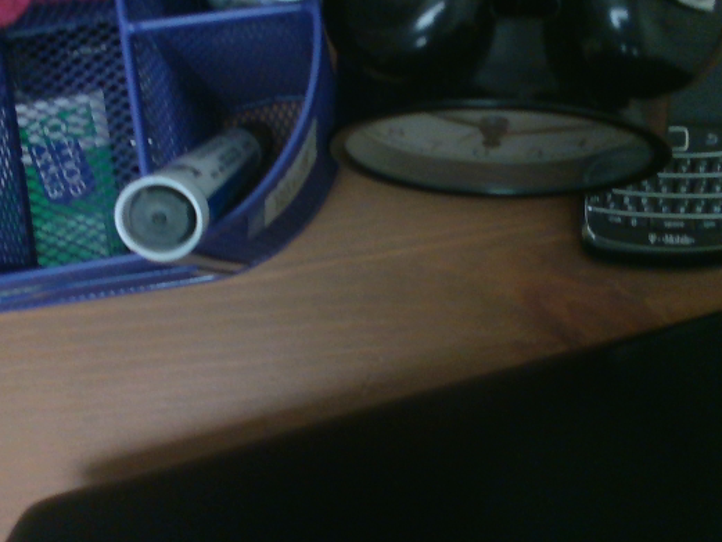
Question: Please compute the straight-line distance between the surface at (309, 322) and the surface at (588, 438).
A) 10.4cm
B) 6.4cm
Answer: A)

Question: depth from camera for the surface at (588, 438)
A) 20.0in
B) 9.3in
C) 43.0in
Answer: B)

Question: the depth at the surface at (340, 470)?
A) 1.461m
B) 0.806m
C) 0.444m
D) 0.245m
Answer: D)

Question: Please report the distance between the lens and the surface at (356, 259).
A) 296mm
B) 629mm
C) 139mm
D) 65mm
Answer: A)

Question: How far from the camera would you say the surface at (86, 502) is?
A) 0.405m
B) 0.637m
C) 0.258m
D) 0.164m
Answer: C)

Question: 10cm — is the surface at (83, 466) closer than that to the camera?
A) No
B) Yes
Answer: A)

